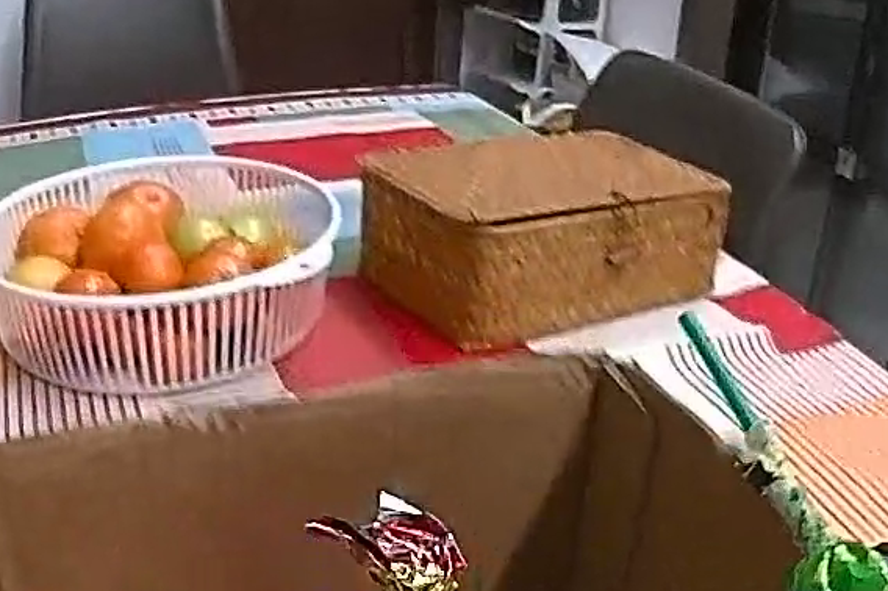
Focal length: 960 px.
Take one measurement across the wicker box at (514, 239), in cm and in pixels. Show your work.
Real size ~ 28.7 cm
Edges: (362, 259), (728, 212)
Size in the image = sqrt((728 - 362)**2 + (259 - 212)**2) = 369 px
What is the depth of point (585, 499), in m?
0.375
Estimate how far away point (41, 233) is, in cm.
66.5
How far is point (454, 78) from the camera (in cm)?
247.5
